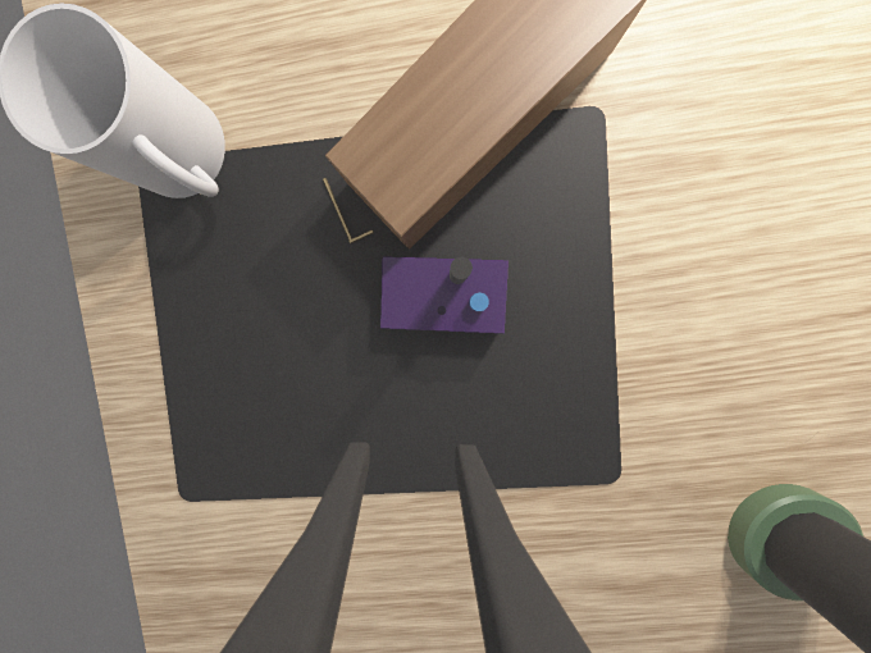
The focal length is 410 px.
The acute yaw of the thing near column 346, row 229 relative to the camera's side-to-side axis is 67°.
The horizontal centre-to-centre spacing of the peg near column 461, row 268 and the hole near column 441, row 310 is 3 cm.
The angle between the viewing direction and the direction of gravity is 3°.
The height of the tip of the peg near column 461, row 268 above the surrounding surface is 6 cm.
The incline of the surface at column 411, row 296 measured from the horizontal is 0°.
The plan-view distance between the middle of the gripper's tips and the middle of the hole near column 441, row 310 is 5 cm.
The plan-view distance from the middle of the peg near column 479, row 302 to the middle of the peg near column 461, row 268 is 3 cm.
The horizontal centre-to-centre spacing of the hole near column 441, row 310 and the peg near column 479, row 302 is 3 cm.
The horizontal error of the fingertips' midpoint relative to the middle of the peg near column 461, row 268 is 8 cm.
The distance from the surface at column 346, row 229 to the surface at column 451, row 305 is 11 cm.
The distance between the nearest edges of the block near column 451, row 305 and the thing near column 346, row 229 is 3 cm.
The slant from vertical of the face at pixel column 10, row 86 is 0°.
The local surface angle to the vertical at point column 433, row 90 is 90°.
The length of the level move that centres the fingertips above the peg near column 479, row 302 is 6 cm.
